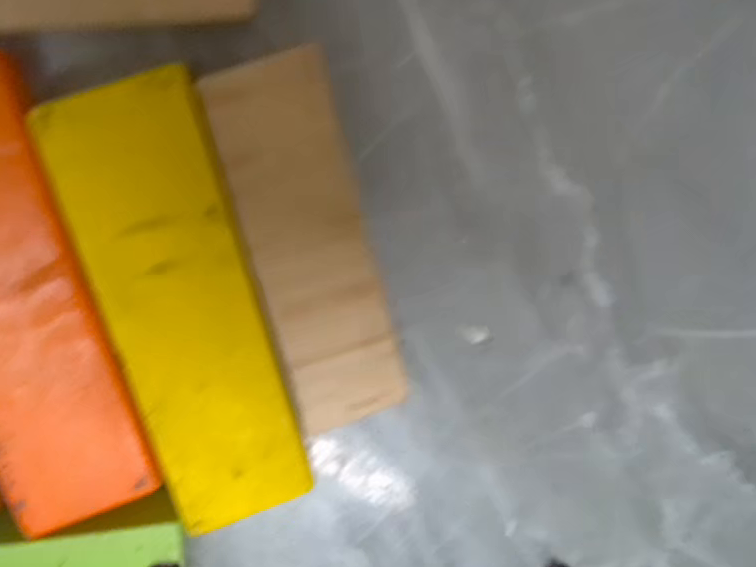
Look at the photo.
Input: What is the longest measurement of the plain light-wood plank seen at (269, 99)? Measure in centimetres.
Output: About 7.4 centimetres
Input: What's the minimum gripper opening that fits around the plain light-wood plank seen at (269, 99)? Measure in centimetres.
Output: About 2.4 centimetres
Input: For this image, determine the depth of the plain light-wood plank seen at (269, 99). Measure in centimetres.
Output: About 13.0 centimetres
